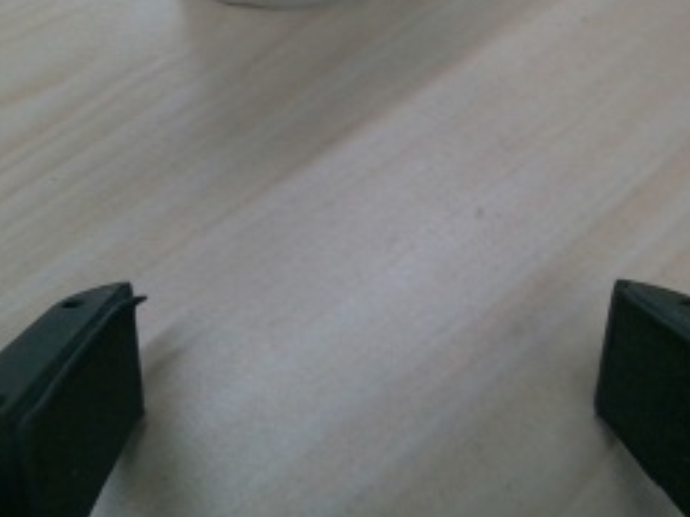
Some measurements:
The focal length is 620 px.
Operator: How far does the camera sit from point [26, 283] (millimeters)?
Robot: Roughly 110 millimeters.
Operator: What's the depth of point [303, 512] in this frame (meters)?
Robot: Looks like 0.096 meters.
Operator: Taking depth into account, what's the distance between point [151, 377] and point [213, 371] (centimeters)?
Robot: 1.1 centimeters
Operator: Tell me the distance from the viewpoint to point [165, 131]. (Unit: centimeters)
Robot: Around 12.5 centimeters.
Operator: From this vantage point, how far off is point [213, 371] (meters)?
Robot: It's roughly 0.105 meters from the lens.
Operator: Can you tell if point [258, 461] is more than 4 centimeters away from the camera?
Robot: yes
